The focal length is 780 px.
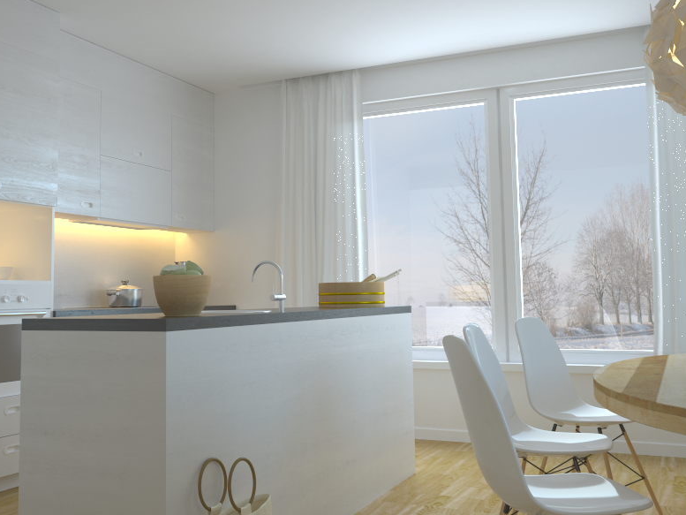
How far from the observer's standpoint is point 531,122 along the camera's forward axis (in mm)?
5480

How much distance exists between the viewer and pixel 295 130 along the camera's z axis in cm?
604

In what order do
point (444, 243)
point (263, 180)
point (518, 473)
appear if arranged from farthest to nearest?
point (263, 180), point (444, 243), point (518, 473)

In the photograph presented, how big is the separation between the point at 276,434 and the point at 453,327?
282cm

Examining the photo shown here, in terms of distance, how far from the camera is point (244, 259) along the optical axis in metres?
6.23

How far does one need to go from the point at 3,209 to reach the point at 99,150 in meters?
0.83

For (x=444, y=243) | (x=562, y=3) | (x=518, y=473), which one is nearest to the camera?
(x=518, y=473)

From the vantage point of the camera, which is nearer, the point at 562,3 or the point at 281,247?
the point at 562,3

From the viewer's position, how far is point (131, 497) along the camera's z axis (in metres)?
2.41

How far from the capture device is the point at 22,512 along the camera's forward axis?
2.59 metres

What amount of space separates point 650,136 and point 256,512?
372 cm

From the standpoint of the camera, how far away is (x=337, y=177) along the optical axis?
584cm

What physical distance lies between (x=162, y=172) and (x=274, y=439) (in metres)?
3.20

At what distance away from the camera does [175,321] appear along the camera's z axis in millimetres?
2434

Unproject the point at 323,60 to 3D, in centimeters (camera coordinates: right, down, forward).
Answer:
(-14, -142, 558)

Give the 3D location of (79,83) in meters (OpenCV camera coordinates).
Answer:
(-1.70, -1.12, 4.92)

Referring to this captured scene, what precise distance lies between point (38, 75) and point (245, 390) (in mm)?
2538

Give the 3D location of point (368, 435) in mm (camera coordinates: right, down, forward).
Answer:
(124, 878, 3905)

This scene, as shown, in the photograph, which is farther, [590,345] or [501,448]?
[590,345]

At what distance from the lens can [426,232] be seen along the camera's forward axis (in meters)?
5.74

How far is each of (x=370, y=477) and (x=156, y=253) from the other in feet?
10.1

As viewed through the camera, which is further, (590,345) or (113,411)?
(590,345)

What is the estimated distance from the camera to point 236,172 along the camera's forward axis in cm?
629
